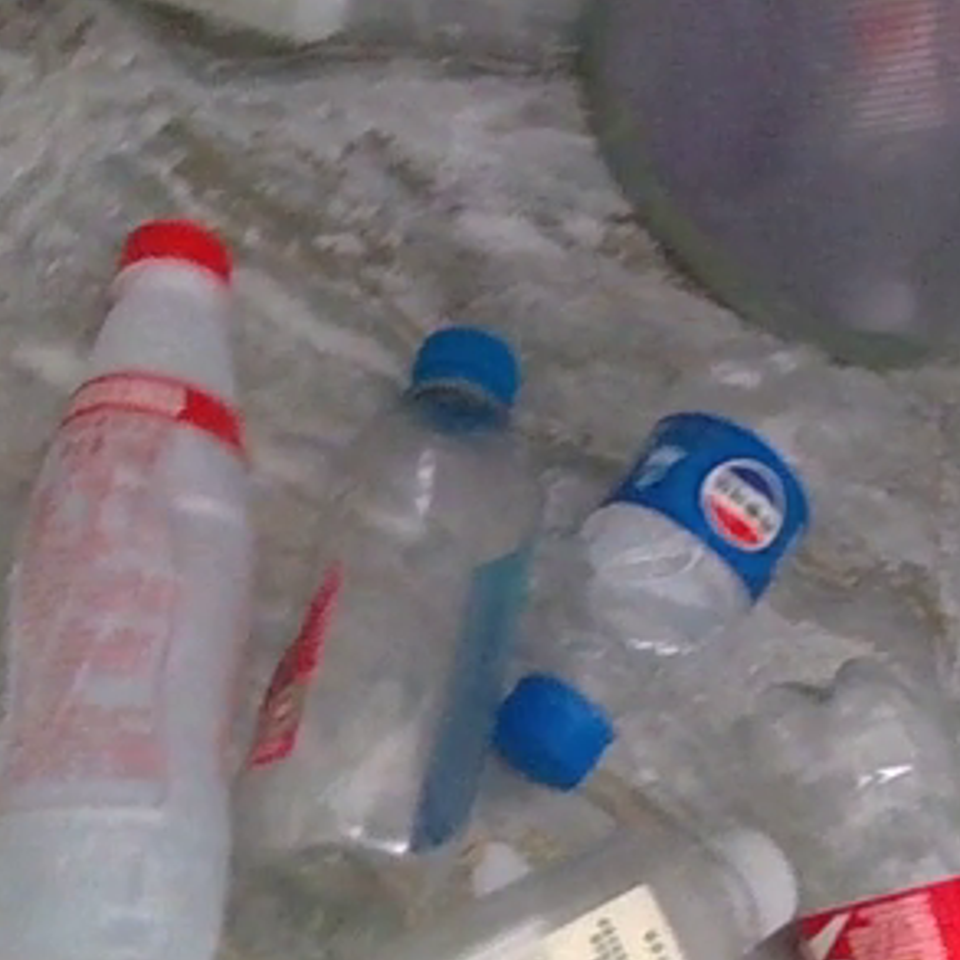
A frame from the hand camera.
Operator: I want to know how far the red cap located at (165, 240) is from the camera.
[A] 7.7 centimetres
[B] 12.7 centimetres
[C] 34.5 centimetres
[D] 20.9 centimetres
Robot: [C]
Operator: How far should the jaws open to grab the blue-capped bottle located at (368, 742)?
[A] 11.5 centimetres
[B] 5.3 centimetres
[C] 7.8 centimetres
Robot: [B]
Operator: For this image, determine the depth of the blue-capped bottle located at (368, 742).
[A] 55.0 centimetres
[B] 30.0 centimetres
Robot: [B]
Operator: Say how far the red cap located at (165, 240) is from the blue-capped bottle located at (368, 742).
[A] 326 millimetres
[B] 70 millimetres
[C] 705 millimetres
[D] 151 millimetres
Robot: [D]
